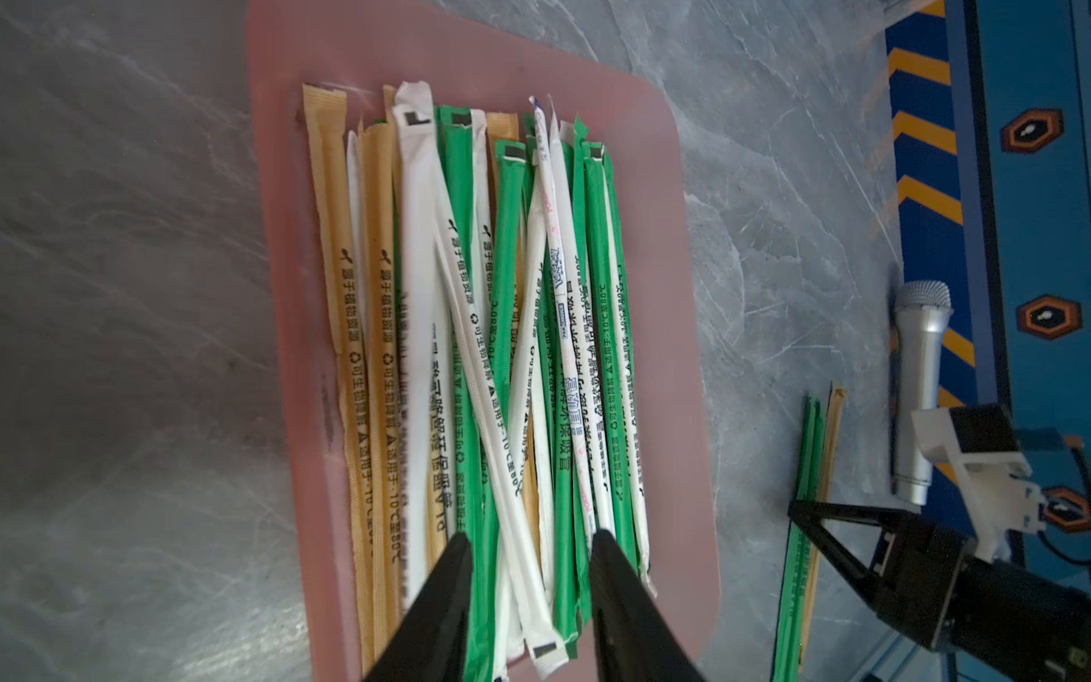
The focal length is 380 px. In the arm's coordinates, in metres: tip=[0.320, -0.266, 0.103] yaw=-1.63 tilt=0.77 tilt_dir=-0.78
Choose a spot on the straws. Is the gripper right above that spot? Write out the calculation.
Straws: pixel (502, 325)
Spot straight below the gripper: (439, 480)
Gap right in the image ≈ 0.026 m
Gap up in the image ≈ 0.061 m
Image right, in the arm's axes = (cos(yaw), sin(yaw)) = (cos(-1.63), sin(-1.63)) = (-0.059, -0.998)
Image up, in the arm's axes = (-sin(yaw), cos(yaw)) = (0.998, -0.059)
Move = gap right × image right + gap up × image up = 0.026 × (-0.059, -0.998) + 0.061 × (0.998, -0.059) = (0.059, -0.030) m
New position = tip + move = (0.320, -0.266) + (0.059, -0.030) = (0.379, -0.296) m
Length of the move = √(0.059² + (-0.030)²) = 0.066 m
Lined up (within 0.02 m)? 0.066 ≥ 0.02, so no
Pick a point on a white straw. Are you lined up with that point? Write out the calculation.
White straw: pixel (490, 414)
Spot straight below the gripper: (439, 480)
Gap right in the image ≈ 0.018 m
Gap up in the image ≈ 0.025 m
Image right, in the arm's axes = (cos(yaw), sin(yaw)) = (cos(-1.63), sin(-1.63)) = (-0.059, -0.998)
Image up, in the arm's axes = (-sin(yaw), cos(yaw)) = (0.998, -0.059)
Move = gap right × image right + gap up × image up = 0.018 × (-0.059, -0.998) + 0.025 × (0.998, -0.059) = (0.024, -0.019) m
New position = tip + move = (0.320, -0.266) + (0.024, -0.019) = (0.344, -0.285) m
Length of the move = √(0.024² + (-0.019)²) = 0.031 m
Lined up (within 0.02 m)? 0.031 ≥ 0.02, so no
